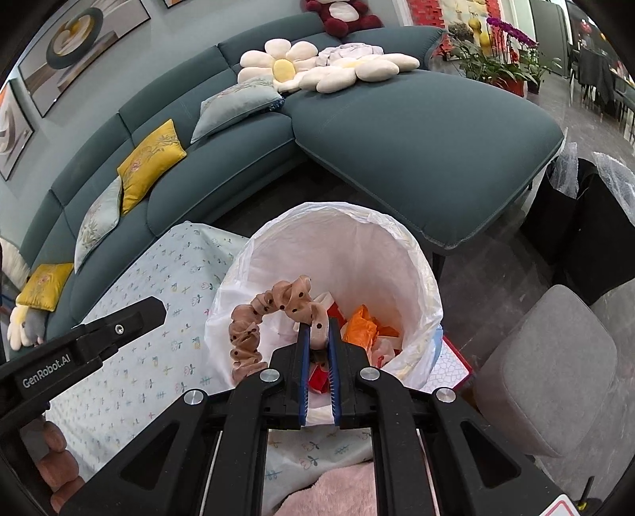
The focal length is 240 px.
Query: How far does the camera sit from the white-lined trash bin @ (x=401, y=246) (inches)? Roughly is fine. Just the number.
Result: 10
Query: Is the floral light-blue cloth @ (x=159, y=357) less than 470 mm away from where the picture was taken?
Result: yep
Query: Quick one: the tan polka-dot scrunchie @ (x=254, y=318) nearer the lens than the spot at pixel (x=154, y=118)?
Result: yep
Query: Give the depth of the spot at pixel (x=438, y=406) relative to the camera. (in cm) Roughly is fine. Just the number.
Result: 6
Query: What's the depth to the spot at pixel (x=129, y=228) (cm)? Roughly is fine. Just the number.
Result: 80
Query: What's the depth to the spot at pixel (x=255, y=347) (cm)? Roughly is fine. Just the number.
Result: 14
